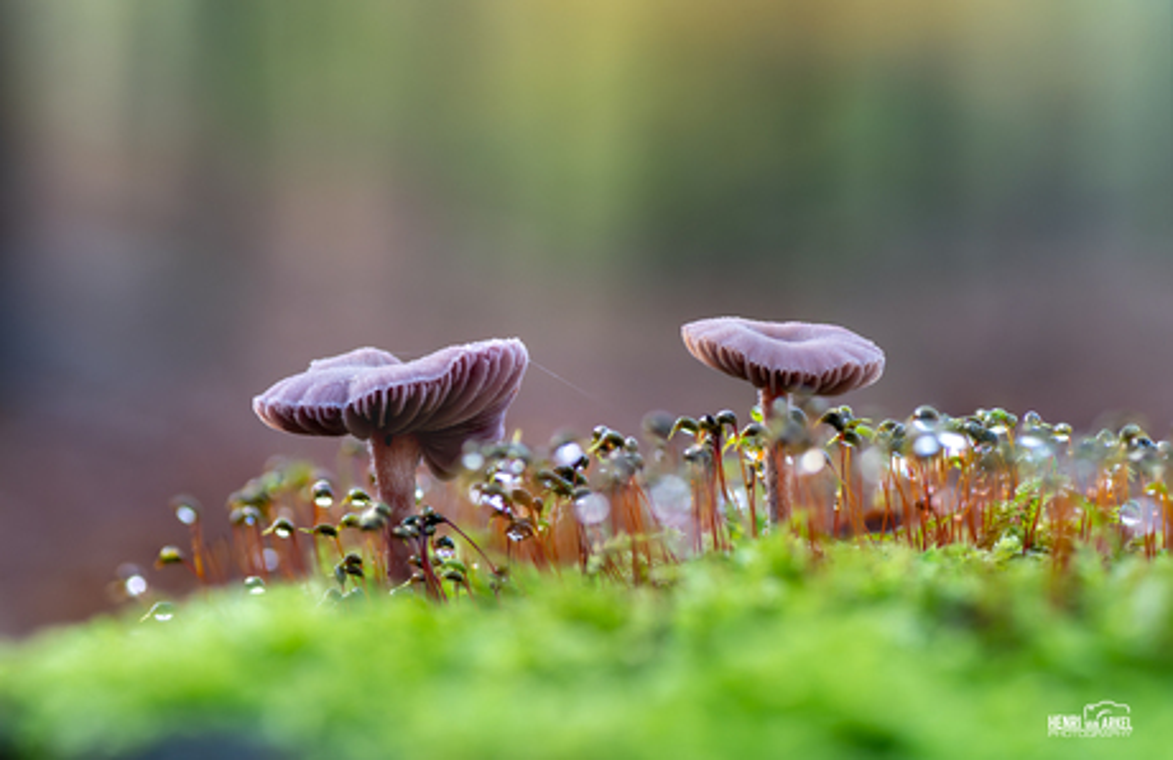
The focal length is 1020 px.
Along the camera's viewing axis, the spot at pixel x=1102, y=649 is six centimetres out.
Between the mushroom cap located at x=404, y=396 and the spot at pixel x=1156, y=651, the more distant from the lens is the mushroom cap located at x=404, y=396.
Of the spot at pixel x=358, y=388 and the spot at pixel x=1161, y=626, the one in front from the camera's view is the spot at pixel x=1161, y=626.
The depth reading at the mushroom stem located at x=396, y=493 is eleven centimetres.
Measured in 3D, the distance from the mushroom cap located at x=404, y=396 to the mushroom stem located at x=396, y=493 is two centimetres.
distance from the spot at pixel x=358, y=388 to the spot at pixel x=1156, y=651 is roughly seven centimetres
